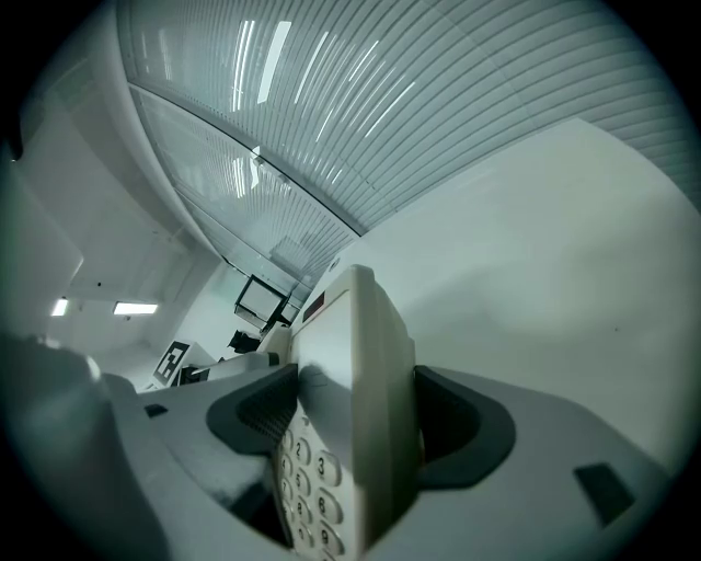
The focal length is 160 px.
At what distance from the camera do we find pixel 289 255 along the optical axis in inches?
42.28

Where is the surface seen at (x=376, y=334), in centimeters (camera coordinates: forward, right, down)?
(6.5, 1.0, 2.1)

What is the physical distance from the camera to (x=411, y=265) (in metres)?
0.23

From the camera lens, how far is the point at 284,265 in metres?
1.35

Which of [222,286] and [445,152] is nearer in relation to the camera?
[445,152]

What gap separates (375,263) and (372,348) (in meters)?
0.29

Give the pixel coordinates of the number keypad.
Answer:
(307, 487)

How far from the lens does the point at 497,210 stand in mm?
147

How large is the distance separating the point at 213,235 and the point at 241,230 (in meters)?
1.35

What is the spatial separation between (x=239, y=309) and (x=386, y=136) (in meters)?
2.12

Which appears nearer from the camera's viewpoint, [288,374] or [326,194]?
[288,374]

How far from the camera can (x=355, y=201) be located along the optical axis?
1.521 ft

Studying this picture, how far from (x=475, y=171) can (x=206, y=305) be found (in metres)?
5.13

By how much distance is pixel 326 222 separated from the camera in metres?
0.59

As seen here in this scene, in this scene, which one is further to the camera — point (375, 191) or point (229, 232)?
point (229, 232)

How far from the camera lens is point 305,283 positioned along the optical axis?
1512mm

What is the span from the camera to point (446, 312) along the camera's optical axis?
14.1 centimetres

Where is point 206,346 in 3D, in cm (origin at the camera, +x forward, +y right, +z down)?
(324.3, -370.1, 165.3)
